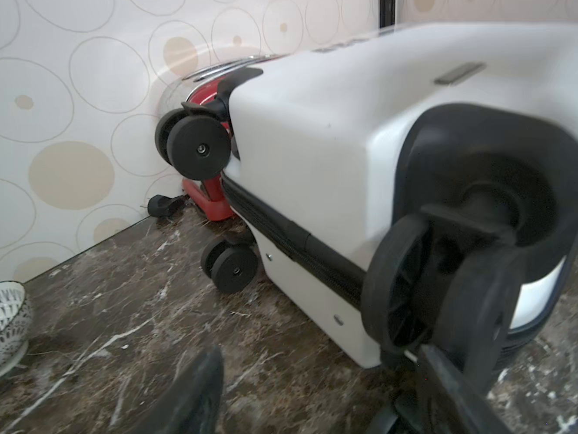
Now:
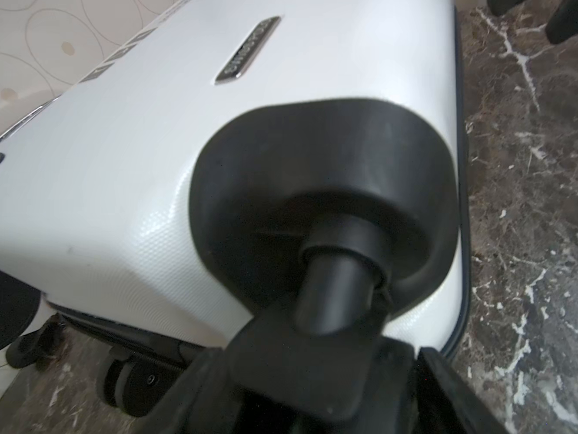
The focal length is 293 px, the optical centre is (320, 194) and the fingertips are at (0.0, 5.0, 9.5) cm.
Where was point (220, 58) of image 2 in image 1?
[436, 71]
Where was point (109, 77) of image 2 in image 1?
[337, 55]
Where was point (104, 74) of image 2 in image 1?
[332, 53]
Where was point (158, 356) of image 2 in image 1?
[284, 240]
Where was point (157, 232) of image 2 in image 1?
[387, 138]
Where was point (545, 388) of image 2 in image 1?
out of view
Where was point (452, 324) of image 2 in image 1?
[529, 317]
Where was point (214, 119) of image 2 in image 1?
[434, 99]
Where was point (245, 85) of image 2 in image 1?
[457, 90]
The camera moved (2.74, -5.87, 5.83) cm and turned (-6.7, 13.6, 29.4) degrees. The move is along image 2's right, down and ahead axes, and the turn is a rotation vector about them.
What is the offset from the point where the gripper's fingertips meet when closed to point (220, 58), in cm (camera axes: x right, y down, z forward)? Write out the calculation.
Match in image 1: (436, 71)
Lens distortion: small, but non-square pixels can throw off triangulation
Depth by eye: about 15.9 cm
Right of the camera: about -5.4 cm
Down from the camera: about -6.9 cm
From the fingertips = (right, down, depth) - fingertips = (-5.4, -6.9, 15.9) - (0.0, 5.0, 9.5) = (-5.4, -11.9, 6.4) cm
If I closed now, would that point be between the fingertips? no
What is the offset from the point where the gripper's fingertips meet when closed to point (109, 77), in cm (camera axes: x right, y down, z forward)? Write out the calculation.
Match in image 1: (337, 55)
Lens distortion: small, but non-square pixels can throw off triangulation
Depth by eye: about 21.0 cm
Right of the camera: about -15.2 cm
Down from the camera: about -7.9 cm
From the fingertips = (right, down, depth) - fingertips = (-15.2, -7.9, 21.0) - (0.0, 5.0, 9.5) = (-15.2, -12.9, 11.5) cm
If I closed now, would that point be between the fingertips? no
